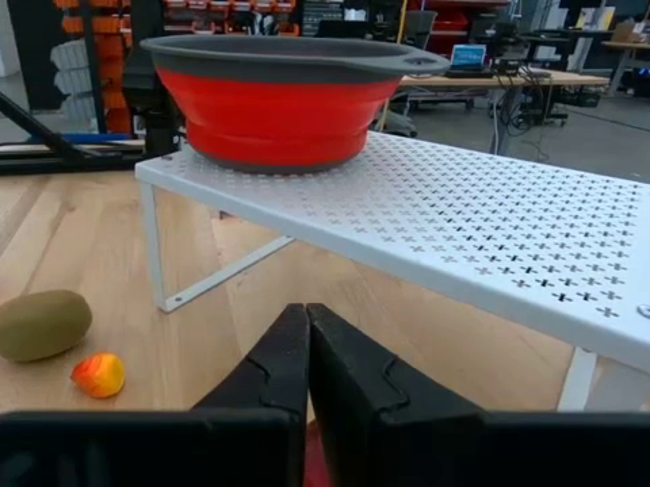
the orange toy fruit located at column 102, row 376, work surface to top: 2.6 centimetres.
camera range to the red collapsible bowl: 25.2 centimetres.
